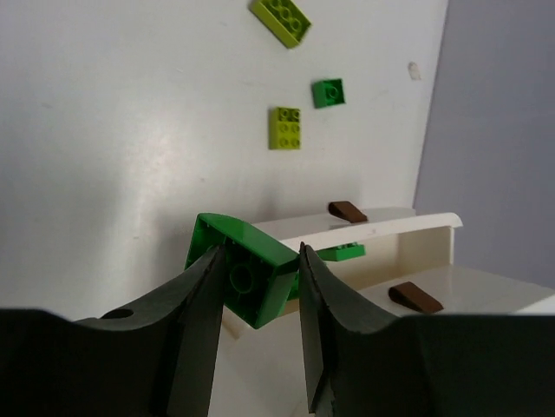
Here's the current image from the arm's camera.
Query: How far from the camera would you say the dark green lego at 328,93 is, in mm?
Result: 415 mm.
Query: For a two-finger grasp, how wide is the dark green lego at 328,93, in mm?
Result: 38 mm.
